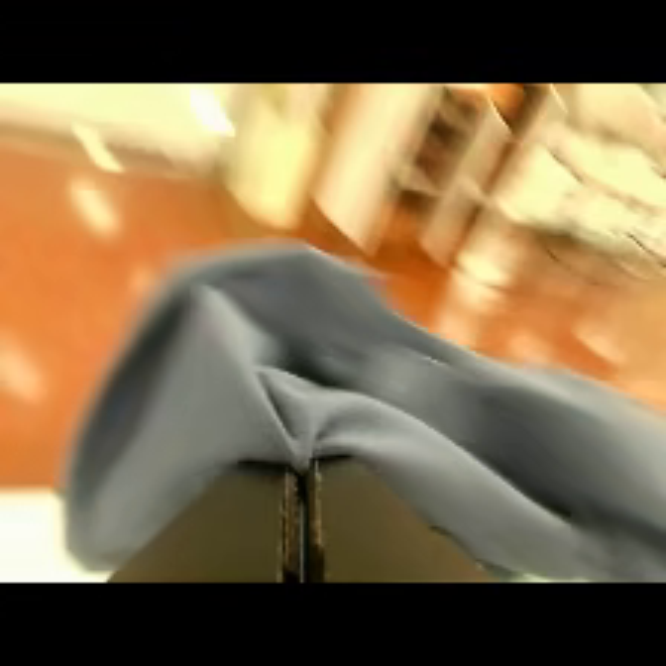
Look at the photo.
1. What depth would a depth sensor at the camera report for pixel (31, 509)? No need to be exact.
738 millimeters.
